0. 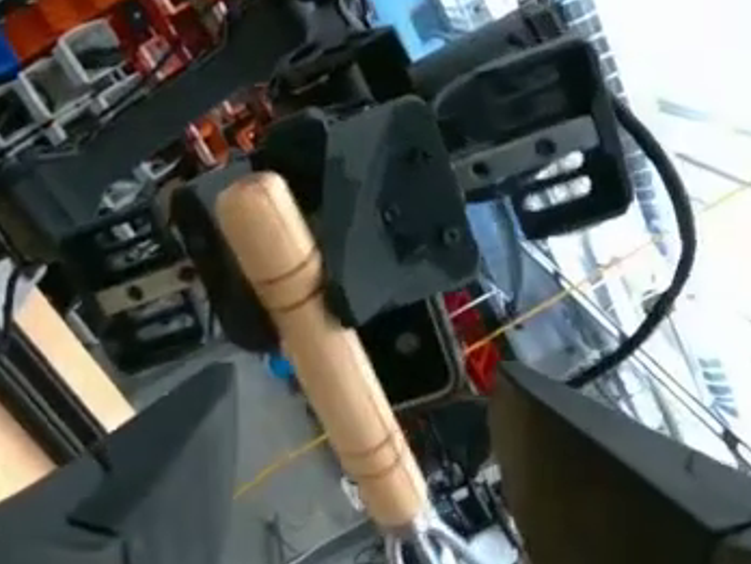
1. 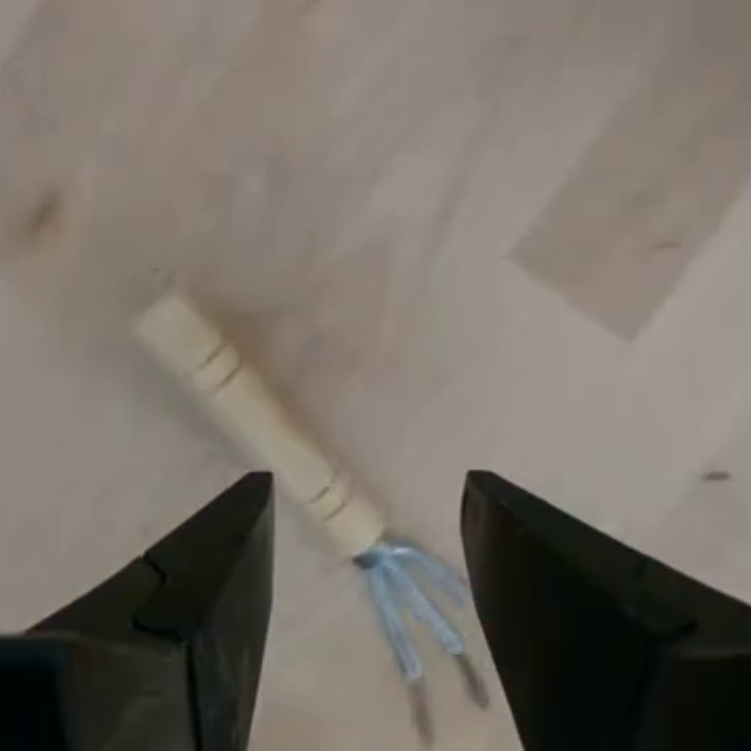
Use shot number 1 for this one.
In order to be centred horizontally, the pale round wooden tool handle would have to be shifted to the right.
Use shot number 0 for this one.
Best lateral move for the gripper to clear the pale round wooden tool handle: right.
